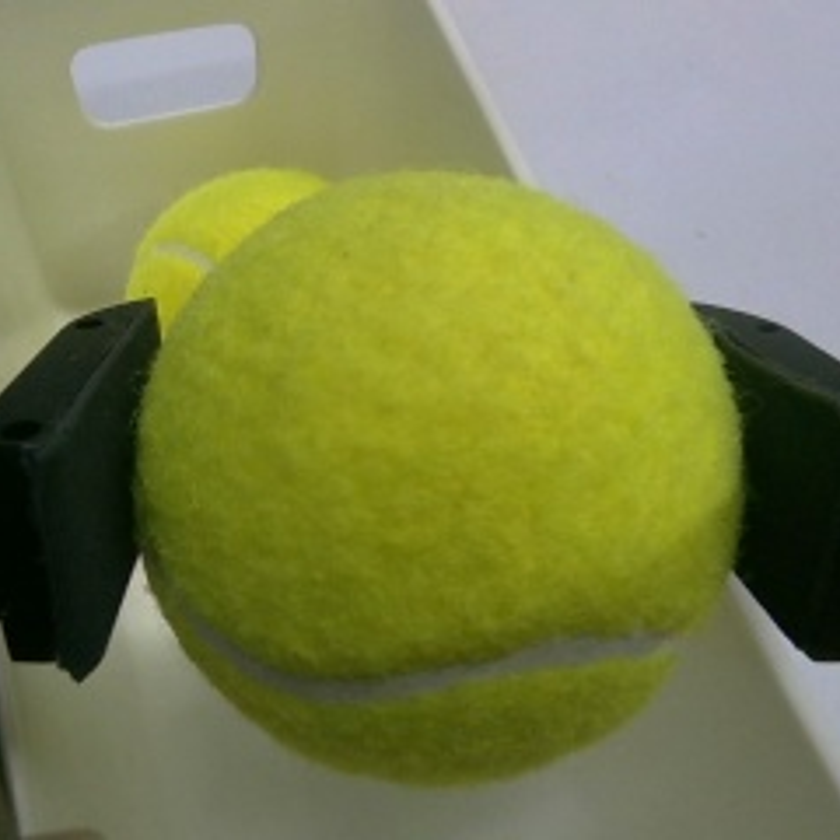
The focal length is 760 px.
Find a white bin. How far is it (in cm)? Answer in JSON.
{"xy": [36, 187], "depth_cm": 17.9}
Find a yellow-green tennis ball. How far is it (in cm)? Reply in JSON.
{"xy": [435, 488], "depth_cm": 7.1}
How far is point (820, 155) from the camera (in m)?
0.270
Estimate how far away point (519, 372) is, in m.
0.071
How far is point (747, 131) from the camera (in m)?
0.272
